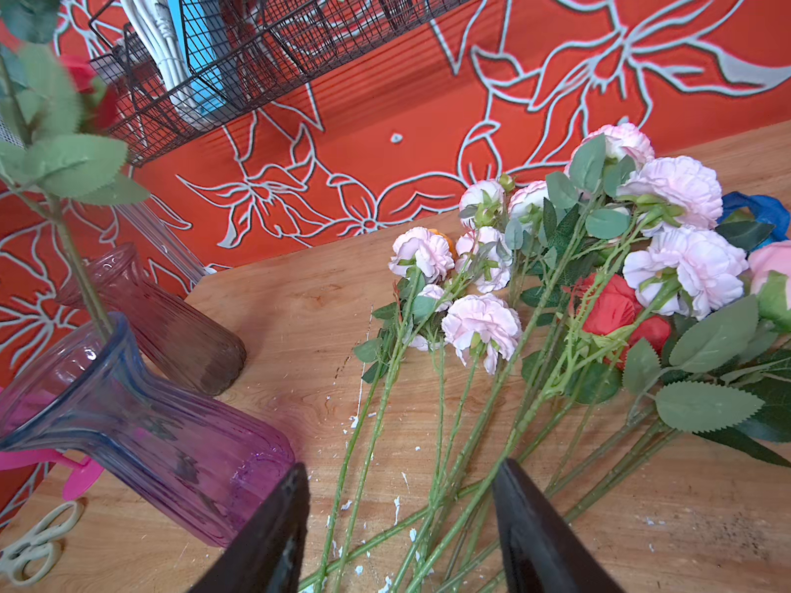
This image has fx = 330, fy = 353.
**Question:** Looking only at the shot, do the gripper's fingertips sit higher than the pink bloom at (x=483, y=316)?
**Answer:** Nope

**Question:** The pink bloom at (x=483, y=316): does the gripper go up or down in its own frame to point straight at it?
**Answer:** Down

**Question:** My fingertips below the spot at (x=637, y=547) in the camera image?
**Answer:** Nope

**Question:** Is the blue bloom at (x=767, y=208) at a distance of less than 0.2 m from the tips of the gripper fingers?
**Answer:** Nope

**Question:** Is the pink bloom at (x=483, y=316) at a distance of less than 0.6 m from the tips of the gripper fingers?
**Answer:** Yep

